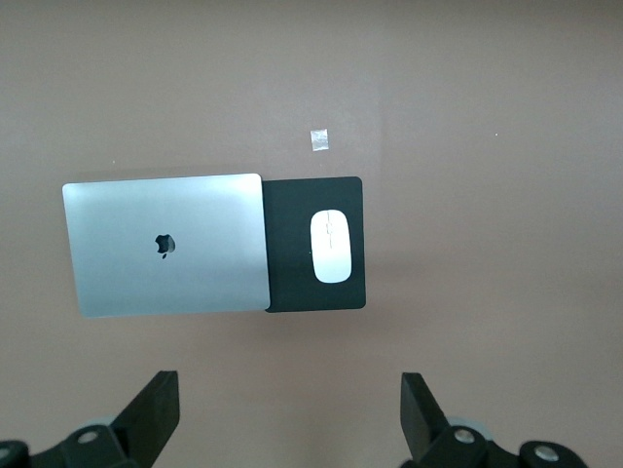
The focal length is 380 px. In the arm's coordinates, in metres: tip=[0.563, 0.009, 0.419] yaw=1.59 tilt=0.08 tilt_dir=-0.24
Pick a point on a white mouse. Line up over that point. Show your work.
White mouse: at (329, 224)
Where the gripper would land: (313, 234)
Error right in the image ≈ 0.025 m
Error up in the image ≈ 0.014 m
Image right, in the arm's axes = (cos(yaw), sin(yaw)) = (cos(1.59), sin(1.59)) = (-0.019, 1.000)
Image up, in the arm's axes = (-sin(yaw), cos(yaw)) = (-1.000, -0.019)
Move = error right × image right + error up × image up = 0.025 × (-0.019, 1.000) + 0.014 × (-1.000, -0.019) = (-0.014, 0.025) m
New position = tip + move = (0.563, 0.009) + (-0.014, 0.025) = (0.549, 0.034) m
Length of the move = √((-0.014)² + 0.025²) = 0.029 m
Already lined up (within 0.02 m)? 0.029 ≥ 0.02, so no
